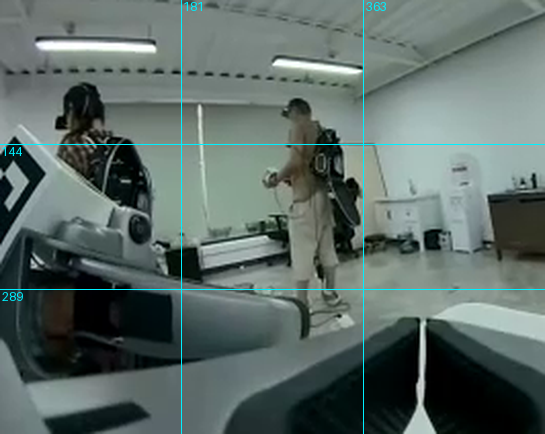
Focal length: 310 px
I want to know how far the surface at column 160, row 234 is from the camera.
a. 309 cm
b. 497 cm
b. 497 cm

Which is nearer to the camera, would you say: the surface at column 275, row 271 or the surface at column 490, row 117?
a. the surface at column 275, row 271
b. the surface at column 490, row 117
b. the surface at column 490, row 117

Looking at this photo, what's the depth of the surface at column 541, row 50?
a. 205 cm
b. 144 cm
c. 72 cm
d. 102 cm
a. 205 cm

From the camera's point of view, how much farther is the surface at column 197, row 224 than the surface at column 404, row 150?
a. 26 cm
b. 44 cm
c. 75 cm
c. 75 cm

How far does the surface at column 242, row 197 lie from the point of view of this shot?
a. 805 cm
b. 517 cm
b. 517 cm

